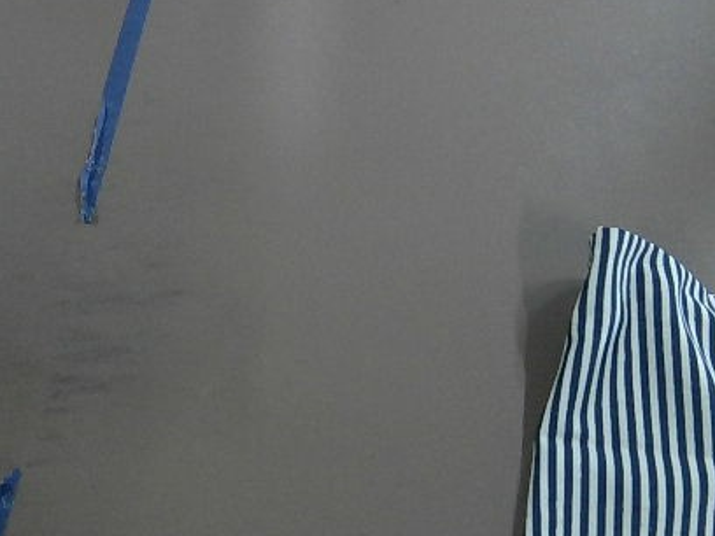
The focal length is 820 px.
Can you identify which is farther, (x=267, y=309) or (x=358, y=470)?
(x=267, y=309)

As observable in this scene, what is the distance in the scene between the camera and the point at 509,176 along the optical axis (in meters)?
0.372

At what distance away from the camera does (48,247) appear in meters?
0.336

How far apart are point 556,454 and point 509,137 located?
0.146 meters

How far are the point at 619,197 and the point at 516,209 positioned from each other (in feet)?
0.164

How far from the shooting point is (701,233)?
372 millimetres

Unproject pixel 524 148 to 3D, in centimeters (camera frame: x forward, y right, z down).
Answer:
(37.8, 7.7, -5.5)

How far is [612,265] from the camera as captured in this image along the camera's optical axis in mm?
346

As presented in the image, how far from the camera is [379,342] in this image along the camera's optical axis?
0.335 m

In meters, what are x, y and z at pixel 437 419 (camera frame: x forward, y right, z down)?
(0.326, 0.032, 0.061)

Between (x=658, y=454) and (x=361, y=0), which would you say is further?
(x=361, y=0)

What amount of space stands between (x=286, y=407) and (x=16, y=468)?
10.3 cm

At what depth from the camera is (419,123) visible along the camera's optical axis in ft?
1.237

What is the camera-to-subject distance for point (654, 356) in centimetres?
33.8

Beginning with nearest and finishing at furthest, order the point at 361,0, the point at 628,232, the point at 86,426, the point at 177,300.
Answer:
the point at 86,426, the point at 177,300, the point at 628,232, the point at 361,0

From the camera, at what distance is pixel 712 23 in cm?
41.7

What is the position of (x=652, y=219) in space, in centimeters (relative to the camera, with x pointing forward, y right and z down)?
(37.2, 13.4, -2.2)

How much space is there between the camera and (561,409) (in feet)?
1.093

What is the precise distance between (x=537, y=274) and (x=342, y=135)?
0.350 feet

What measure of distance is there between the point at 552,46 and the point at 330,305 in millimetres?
175

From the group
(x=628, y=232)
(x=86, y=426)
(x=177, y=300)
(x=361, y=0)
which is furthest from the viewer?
(x=361, y=0)

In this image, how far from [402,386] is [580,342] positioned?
7.8 centimetres

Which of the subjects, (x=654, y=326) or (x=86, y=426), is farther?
(x=654, y=326)
